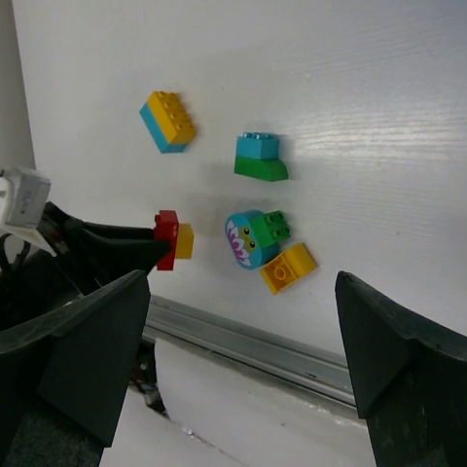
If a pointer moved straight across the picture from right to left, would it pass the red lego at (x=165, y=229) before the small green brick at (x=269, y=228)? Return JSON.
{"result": "no"}
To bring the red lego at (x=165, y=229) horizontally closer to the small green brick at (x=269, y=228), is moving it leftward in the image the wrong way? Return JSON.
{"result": "yes"}
